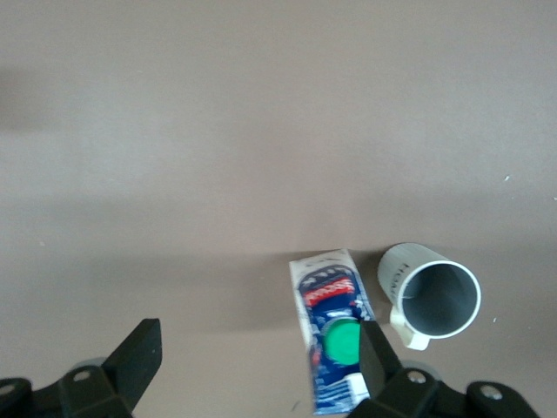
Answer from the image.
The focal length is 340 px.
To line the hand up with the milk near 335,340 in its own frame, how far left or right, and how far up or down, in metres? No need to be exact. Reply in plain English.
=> The alignment correction needed for the milk near 335,340 in the tool frame is 0.05m right and 0.04m down.
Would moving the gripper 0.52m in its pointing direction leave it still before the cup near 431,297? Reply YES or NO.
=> NO
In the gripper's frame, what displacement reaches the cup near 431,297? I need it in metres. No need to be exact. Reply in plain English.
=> Using the gripper's own axes, the move from the fingertips to the cup near 431,297 is 0.19m right, 0.06m down and 0.24m forward.
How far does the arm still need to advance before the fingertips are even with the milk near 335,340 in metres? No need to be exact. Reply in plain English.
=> The milk near 335,340 lies ahead of the gripper tips, along the gripper axis, by 0.08m.
